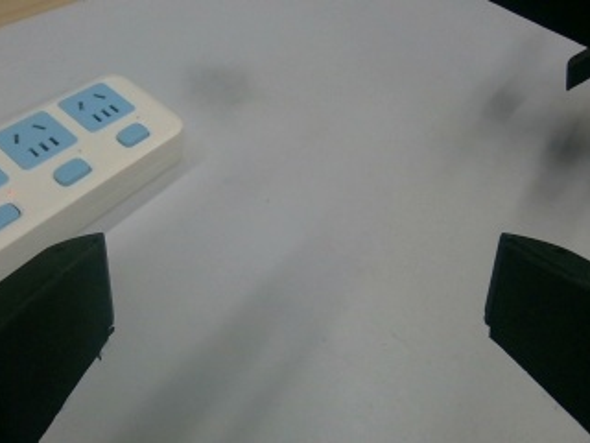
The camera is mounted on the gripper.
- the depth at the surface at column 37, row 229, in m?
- 0.188 m.
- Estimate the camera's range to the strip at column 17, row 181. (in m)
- 0.195 m.
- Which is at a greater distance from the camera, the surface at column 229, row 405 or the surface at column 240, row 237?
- The surface at column 240, row 237.
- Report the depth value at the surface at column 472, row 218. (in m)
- 0.302 m.
